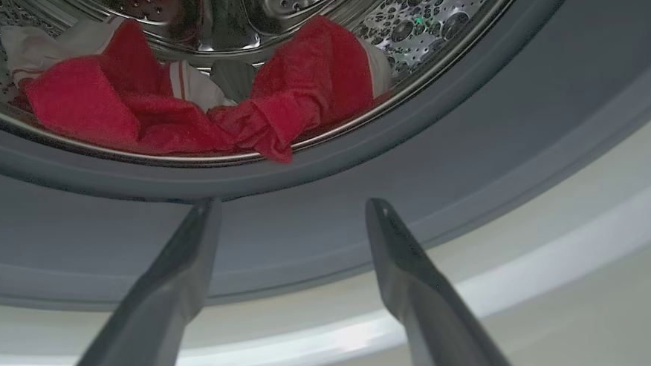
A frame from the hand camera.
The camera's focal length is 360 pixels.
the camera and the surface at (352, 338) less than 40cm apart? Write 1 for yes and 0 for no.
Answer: 1
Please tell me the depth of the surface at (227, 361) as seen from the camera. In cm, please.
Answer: 17.9cm
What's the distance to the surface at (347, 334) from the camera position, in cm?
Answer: 18.9cm
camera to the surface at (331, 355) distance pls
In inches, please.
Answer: 7.4in
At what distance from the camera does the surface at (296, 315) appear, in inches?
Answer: 7.0in
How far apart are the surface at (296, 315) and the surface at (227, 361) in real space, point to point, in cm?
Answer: 4.3cm
